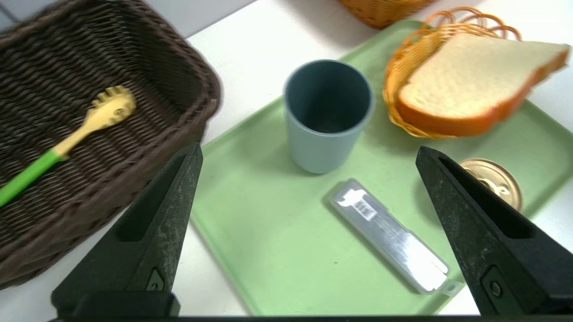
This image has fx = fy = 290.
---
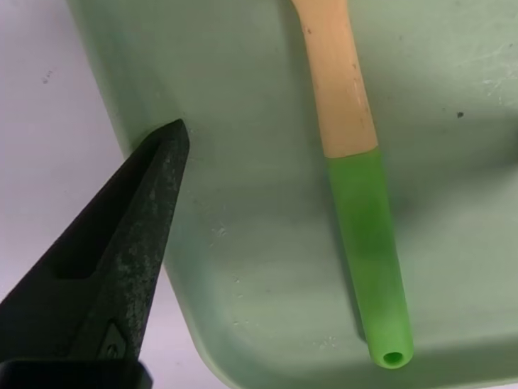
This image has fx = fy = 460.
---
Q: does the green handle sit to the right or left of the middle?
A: Right
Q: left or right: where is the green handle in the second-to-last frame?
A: Left
